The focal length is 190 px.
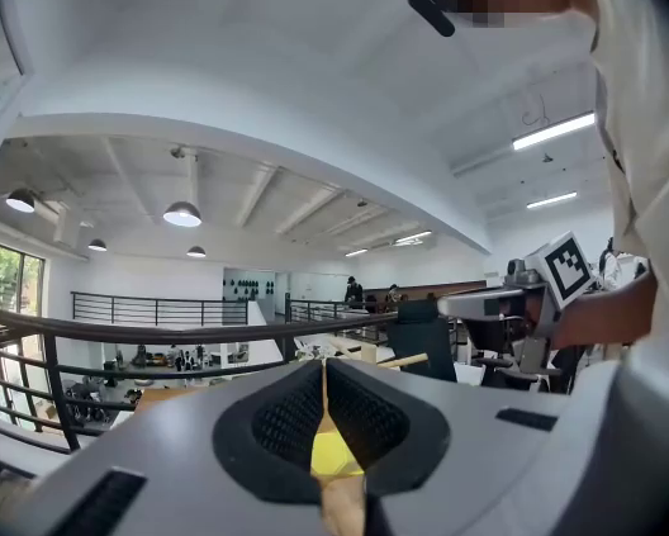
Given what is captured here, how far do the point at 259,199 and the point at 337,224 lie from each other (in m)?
2.669

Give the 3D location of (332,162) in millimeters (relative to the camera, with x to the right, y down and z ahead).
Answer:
(-7, -851, 1417)

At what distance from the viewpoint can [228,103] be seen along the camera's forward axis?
956mm

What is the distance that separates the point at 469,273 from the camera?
5085 millimetres

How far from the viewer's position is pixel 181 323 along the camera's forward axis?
541.7cm

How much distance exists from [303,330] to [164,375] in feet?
2.662

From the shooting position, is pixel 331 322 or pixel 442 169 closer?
pixel 331 322

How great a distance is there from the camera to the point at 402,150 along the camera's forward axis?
7.137 feet

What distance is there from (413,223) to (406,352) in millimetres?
5243

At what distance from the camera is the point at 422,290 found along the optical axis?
6.019 metres

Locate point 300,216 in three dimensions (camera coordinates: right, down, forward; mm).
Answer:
(-1015, -1590, 5615)

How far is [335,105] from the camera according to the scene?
61.60 inches

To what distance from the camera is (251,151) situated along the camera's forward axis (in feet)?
3.789

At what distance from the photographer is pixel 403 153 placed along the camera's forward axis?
2174 mm

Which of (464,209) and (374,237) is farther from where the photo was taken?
(374,237)

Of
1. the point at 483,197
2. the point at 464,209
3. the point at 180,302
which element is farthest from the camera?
the point at 180,302

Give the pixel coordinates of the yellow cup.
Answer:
[336, 455]

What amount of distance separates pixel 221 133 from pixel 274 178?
136.25 inches
